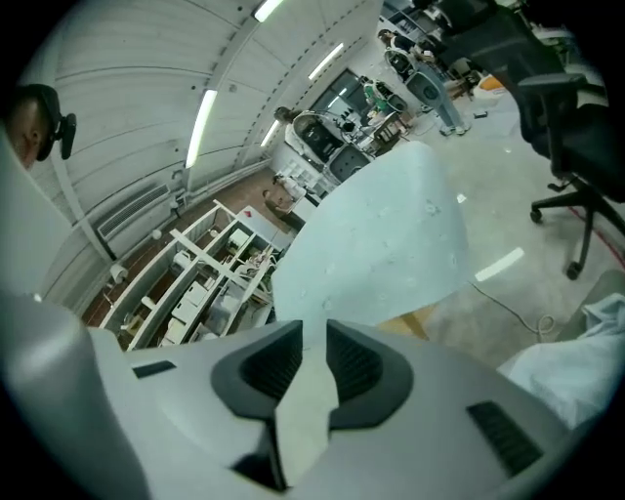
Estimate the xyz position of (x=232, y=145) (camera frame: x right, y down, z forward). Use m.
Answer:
(-1.974, -2.503, 2.950)

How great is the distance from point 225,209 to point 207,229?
636mm

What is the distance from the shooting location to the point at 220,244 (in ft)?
7.676

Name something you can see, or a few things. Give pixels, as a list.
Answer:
- table (408, 326)

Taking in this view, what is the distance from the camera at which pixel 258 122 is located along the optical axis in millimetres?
2947

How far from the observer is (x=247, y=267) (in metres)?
2.051

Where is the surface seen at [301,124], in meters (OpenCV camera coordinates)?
(-0.096, -1.029, 1.021)

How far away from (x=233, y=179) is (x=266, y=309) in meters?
3.433

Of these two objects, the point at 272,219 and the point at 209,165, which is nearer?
the point at 209,165

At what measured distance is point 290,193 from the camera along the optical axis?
380.1 cm

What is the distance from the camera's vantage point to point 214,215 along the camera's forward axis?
7.946 ft

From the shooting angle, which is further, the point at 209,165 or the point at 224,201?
the point at 224,201

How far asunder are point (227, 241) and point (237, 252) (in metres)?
0.615

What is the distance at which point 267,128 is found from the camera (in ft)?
11.375

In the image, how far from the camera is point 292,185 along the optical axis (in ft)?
11.801

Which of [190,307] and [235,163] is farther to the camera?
[235,163]

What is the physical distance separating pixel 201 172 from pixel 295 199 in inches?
94.61

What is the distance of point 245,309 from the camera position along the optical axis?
235.6 centimetres
